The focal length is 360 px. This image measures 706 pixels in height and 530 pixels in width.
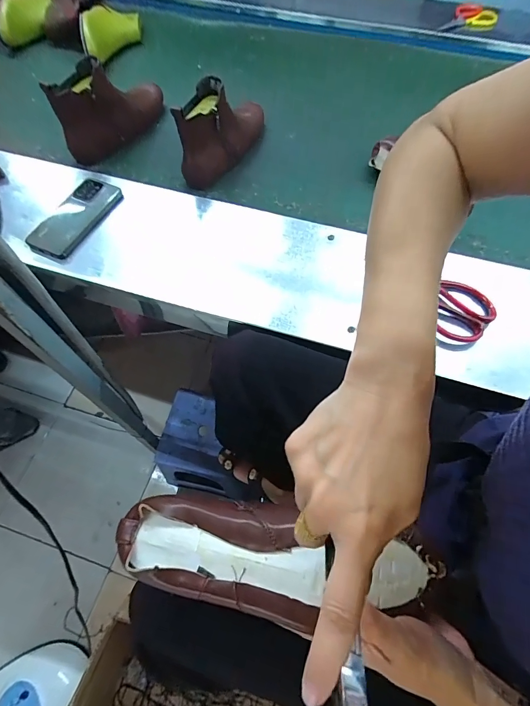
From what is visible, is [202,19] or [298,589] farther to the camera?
[202,19]

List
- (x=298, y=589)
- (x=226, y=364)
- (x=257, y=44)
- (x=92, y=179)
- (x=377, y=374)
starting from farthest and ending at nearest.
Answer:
(x=257, y=44), (x=92, y=179), (x=226, y=364), (x=298, y=589), (x=377, y=374)

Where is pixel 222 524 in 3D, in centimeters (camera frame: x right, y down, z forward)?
(-3.5, 14.1, 29.3)

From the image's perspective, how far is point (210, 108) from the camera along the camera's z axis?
61.5 cm

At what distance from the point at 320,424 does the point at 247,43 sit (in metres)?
1.267

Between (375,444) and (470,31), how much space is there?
1.286 metres

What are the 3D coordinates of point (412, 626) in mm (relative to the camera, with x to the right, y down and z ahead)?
(106, 197, 255)

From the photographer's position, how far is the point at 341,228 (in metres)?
0.611

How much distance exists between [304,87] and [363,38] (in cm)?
19.9

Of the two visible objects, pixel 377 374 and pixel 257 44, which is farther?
pixel 257 44

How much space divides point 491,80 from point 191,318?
438 mm

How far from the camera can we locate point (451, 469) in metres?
0.366

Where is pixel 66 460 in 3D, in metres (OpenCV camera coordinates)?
(-0.634, 0.344, 1.134)

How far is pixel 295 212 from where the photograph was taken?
66.6cm

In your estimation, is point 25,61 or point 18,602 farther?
point 18,602

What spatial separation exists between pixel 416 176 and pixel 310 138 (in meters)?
1.134

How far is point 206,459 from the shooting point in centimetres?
94.6

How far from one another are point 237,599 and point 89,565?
3.472 ft

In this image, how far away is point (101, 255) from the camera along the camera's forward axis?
586 millimetres

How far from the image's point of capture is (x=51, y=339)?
0.469 meters

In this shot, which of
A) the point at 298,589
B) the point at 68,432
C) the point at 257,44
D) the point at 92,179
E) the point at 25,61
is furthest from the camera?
the point at 68,432

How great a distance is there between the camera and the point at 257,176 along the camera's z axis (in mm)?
707

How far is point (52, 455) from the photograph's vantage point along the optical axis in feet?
3.688
